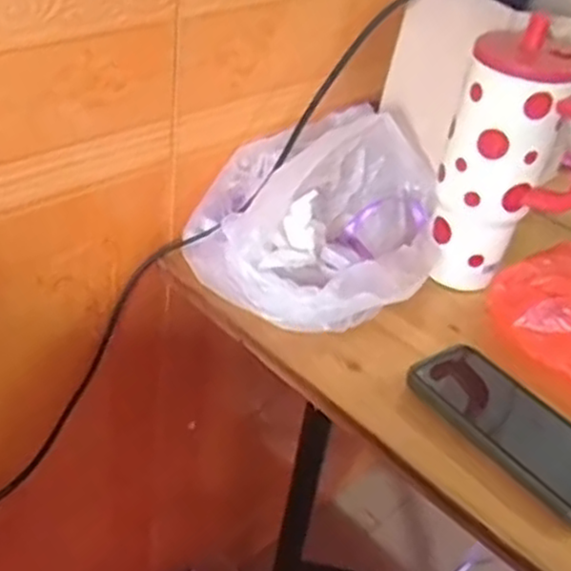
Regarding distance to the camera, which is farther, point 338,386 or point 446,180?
point 446,180

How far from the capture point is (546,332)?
0.635m

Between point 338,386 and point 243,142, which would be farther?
point 243,142

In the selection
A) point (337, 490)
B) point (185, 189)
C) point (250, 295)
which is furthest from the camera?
point (337, 490)

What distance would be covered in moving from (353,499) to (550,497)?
2.976ft

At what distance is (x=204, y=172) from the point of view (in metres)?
0.697

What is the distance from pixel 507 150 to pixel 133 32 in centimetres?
30.8

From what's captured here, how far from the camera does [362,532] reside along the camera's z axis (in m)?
1.395

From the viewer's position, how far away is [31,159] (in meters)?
0.564

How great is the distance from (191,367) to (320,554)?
0.742 metres

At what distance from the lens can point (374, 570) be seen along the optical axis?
1.392 metres

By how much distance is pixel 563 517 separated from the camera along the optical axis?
509 mm

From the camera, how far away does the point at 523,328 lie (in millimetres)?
645

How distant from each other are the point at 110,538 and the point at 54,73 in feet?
2.032

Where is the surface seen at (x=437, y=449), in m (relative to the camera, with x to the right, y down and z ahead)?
(0.110, 0.119, 0.556)

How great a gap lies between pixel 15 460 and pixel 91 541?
0.241m

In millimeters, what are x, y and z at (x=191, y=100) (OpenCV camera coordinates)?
(-81, -158, 648)

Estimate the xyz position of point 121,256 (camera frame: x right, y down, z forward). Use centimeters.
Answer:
(-14.9, -2.6, 68.7)

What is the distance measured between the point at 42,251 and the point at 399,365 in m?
0.305

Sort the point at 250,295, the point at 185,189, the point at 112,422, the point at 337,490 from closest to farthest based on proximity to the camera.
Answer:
the point at 250,295
the point at 185,189
the point at 112,422
the point at 337,490

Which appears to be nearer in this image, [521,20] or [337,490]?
[521,20]

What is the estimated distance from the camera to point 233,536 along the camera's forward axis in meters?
1.084

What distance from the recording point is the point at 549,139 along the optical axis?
631 millimetres
